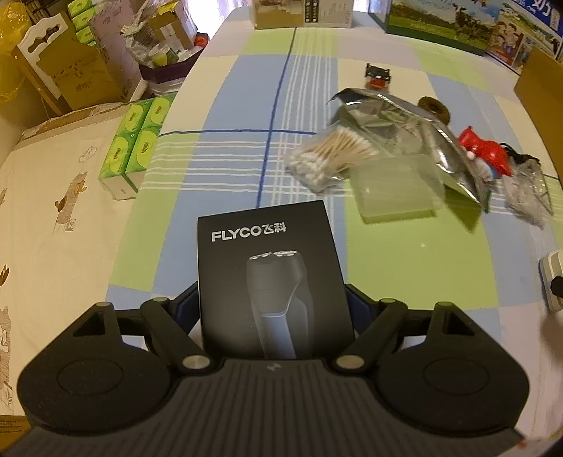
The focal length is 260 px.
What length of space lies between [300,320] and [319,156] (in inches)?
5.44

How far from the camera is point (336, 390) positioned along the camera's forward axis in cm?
5.0

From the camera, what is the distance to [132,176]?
0.488 metres

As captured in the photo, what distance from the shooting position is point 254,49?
0.341 metres

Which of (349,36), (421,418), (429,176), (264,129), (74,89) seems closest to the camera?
(421,418)

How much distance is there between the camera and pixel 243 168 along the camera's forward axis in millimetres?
236

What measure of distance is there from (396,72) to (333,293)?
1.132 ft

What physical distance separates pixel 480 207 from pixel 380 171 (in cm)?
11.6

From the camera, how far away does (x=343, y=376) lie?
0.181ft

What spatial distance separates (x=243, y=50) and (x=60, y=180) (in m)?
0.706

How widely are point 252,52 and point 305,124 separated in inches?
7.26

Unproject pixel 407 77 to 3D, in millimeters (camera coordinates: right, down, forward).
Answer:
(193, -213, 301)

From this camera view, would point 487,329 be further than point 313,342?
Yes

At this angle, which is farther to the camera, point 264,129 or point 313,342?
point 264,129

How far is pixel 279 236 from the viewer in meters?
0.144

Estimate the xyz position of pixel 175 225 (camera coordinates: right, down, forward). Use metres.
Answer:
(-0.084, 0.001, 0.211)

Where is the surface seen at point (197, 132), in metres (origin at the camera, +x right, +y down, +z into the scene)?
(-0.082, -0.098, 0.261)

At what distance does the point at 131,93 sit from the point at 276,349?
1.084 meters

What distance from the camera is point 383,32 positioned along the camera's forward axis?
374 mm

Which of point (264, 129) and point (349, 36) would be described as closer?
point (264, 129)

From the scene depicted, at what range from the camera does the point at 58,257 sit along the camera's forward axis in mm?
503

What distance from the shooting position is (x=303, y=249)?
0.140m

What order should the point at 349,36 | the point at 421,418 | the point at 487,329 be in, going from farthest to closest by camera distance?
the point at 349,36 → the point at 487,329 → the point at 421,418
